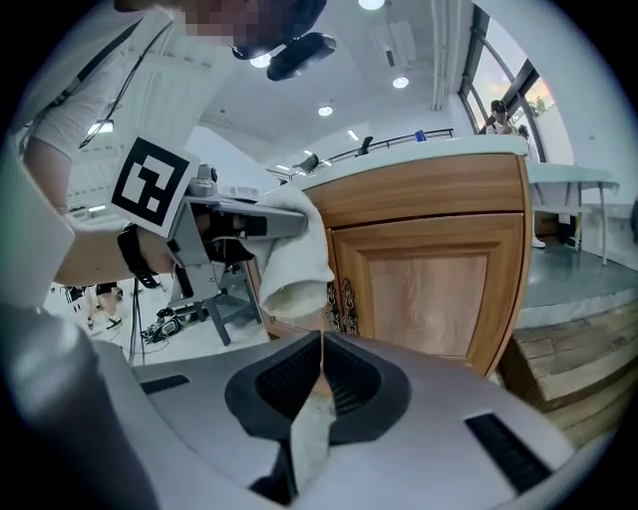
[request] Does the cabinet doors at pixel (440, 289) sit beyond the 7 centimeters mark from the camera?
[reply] yes
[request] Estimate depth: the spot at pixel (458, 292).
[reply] 16.4 centimeters
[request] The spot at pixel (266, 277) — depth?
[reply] 15.6 centimeters
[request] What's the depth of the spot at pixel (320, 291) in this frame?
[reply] 17.9 centimeters
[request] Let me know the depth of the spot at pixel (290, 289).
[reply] 16.7 centimeters
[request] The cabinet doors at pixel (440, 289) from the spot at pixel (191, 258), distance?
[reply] 29.1 centimeters
